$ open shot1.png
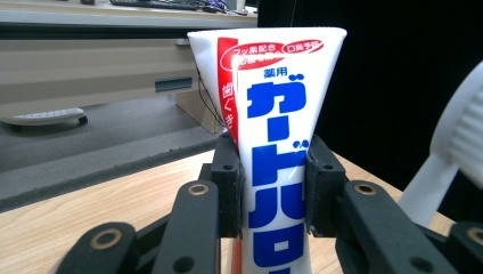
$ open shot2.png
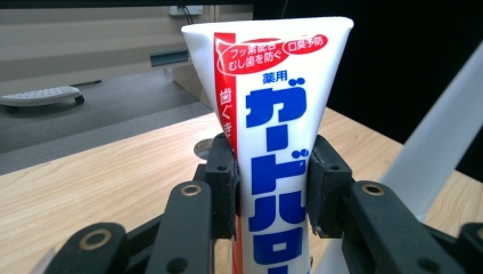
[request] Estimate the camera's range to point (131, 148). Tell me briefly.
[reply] About 32.6 centimetres.
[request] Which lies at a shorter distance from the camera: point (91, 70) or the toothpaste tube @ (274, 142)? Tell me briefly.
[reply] The toothpaste tube @ (274, 142), by the look of it.
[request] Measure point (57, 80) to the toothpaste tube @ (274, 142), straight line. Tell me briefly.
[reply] Somewhere around 123.4 centimetres.
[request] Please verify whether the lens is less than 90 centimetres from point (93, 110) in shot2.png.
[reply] No
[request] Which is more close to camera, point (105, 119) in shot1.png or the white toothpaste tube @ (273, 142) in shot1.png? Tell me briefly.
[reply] the white toothpaste tube @ (273, 142) in shot1.png
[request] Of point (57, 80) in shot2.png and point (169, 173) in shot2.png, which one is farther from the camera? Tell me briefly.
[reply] Point (57, 80) in shot2.png is deeper.
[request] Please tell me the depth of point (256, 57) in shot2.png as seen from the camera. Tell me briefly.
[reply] Around 7.8 centimetres.
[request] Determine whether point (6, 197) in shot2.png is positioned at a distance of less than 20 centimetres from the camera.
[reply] No
